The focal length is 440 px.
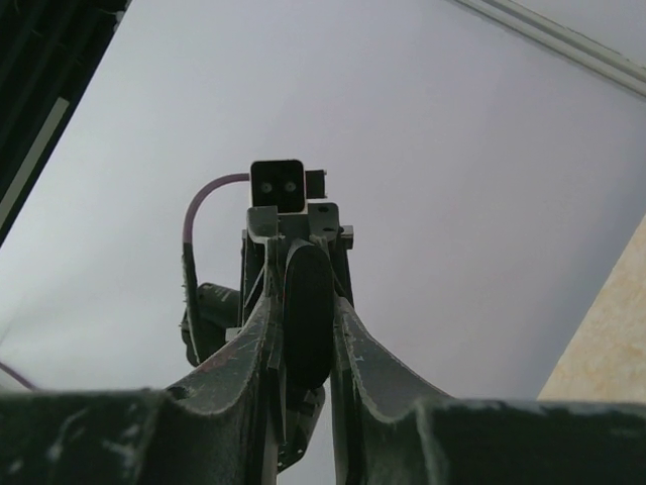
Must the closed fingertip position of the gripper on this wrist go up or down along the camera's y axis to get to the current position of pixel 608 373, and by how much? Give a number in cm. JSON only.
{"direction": "down", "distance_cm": 14.3}

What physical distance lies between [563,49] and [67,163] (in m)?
0.87

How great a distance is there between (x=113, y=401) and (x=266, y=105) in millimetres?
766

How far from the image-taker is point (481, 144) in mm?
728

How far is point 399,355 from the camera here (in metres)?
0.74

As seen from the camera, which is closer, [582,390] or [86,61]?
[582,390]

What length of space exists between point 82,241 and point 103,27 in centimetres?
182.1

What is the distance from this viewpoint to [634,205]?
0.71m

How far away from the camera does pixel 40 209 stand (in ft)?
2.57

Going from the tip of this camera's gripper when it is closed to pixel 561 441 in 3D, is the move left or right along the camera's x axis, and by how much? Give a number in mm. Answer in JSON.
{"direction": "right", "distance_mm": 22}

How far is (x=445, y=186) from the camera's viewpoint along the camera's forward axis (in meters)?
0.73

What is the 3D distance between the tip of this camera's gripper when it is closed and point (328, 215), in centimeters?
14.9

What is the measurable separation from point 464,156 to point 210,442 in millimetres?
746

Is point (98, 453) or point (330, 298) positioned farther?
point (330, 298)

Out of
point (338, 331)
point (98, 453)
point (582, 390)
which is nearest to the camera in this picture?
point (98, 453)

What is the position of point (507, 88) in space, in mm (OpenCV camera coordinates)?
(306, -256, 725)

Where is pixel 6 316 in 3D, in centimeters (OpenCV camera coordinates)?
(-58.1, 13.6, 78.9)

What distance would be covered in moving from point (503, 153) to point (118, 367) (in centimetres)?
76.4

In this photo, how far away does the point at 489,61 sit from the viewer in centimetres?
72.7

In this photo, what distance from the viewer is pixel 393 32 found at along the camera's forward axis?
0.74 meters

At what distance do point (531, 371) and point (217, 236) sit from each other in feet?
1.89

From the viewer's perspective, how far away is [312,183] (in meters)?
0.34

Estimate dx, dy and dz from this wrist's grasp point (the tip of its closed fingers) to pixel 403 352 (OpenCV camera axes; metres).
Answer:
(0.140, 0.164, 0.589)

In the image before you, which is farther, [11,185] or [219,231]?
[11,185]

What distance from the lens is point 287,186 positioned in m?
0.33

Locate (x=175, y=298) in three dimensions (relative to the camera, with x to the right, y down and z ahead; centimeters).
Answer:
(-26.0, 9.8, 76.5)

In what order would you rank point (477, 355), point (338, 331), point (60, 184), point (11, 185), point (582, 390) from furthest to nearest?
point (11, 185)
point (60, 184)
point (477, 355)
point (582, 390)
point (338, 331)
